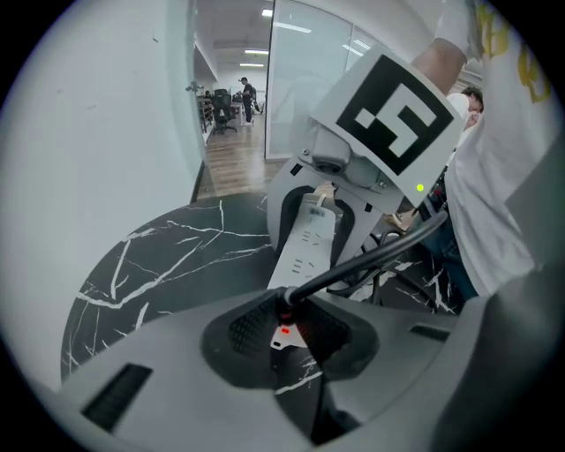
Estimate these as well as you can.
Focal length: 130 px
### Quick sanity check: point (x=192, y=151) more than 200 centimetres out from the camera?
no

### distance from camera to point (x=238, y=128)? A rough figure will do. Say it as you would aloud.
three hundred thirty centimetres

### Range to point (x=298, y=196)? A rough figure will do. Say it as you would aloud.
fourteen centimetres

